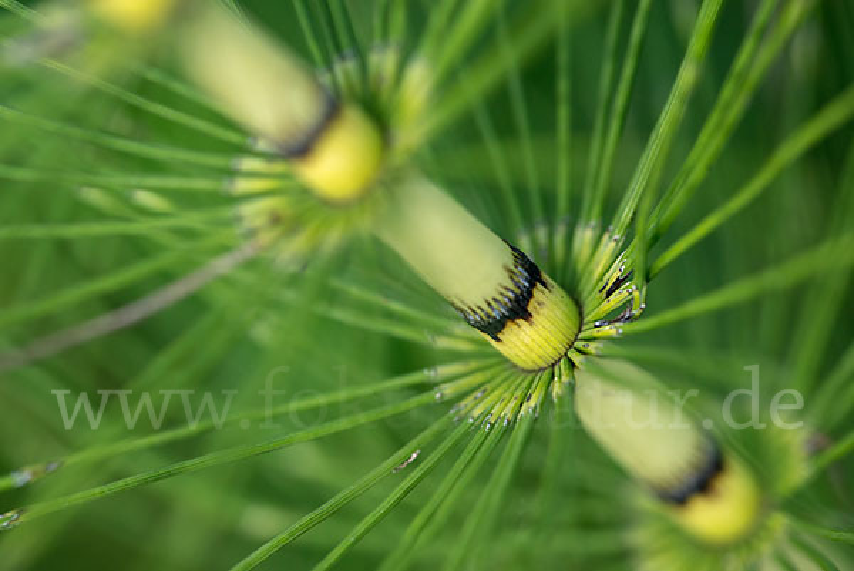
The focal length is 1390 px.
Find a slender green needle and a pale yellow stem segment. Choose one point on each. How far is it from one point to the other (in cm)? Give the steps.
Slender green needle: pixel (241, 456), depth ≈ 12.9 cm
Pale yellow stem segment: pixel (480, 275), depth ≈ 14.0 cm
Gap across the image ≈ 2.8 cm
Depth gap = 14.0 - 12.9 = 1.1 cm
Distance = sqrt(gap across the image^2 + depth gap^2) = sqrt(2.8^2 + 1.1^2) = 3.0 cm
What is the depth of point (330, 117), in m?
0.15
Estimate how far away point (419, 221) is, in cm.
14.6
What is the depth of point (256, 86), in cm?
14.3
